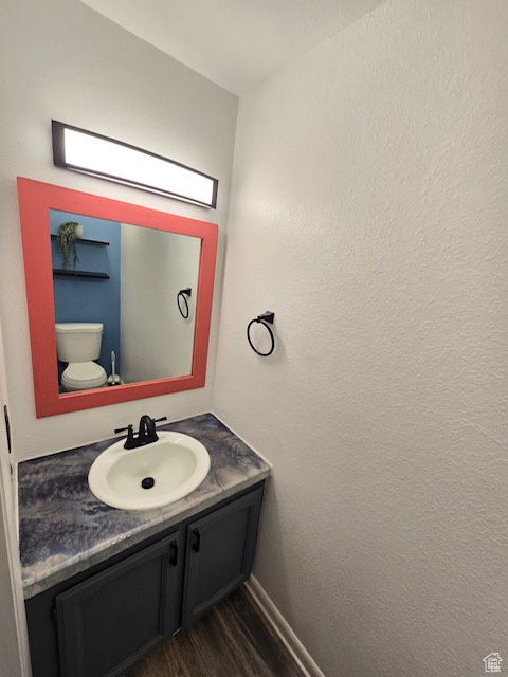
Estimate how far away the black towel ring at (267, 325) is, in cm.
116.9
